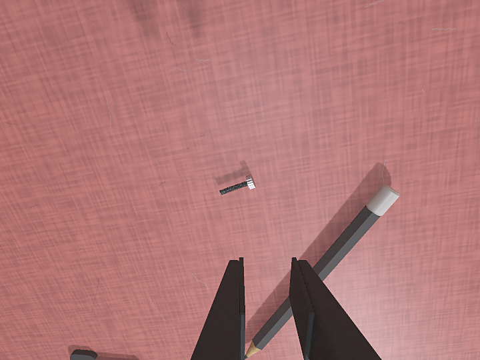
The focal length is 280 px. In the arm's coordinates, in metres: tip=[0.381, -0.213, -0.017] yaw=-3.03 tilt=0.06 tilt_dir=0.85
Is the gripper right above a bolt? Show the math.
Bolt: pixel (240, 185)
Going straight down, the gripper lands at: (260, 197)
Gap right in the picture ≈ -0.010 m
Gap up in the picture ≈ 0.009 m
Picture right, in the arm's axes = (cos(yaw), sin(yaw)) = (cos(-3.03), sin(-3.03)) = (-0.994, -0.111)
Picture up, in the arm's axes = (-sin(yaw), cos(yaw)) = (0.111, -0.994)
Move = gap right * picture right + gap up * picture up = -0.010 * (-0.994, -0.111) + 0.009 * (0.111, -0.994) = (0.011, -0.008) m
New position = tip + move = (0.381, -0.213) + (0.011, -0.008) = (0.392, -0.221) m
Length of the move = sqrt(0.011^2 + (-0.008)^2) = 0.014 m
Lined up (within 0.02 m)? 0.014 < 0.02, so yes
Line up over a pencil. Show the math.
Pencil: pixel (330, 259)
Going straight down, the gripper lands at: (260, 197)
Gap right in the picture ≈ 0.040 m
Gap up in the picture ≈ -0.033 m
Picture right, in the arm's axes = (cos(yaw), sin(yaw)) = (cos(-3.03), sin(-3.03)) = (-0.994, -0.111)
Picture up, in the arm's axes = (-sin(yaw), cos(yaw)) = (0.111, -0.994)
Move = gap right * picture right + gap up * picture up = 0.040 * (-0.994, -0.111) + (-0.033) * (0.111, -0.994) = (-0.043, 0.028) m
New position = tip + move = (0.381, -0.213) + (-0.043, 0.028) = (0.338, -0.185) m
Length of the move = sqrt((-0.043)^2 + 0.028^2) = 0.051 m
Lined up already (within 0.02 m)? 0.051 >= 0.02, so no
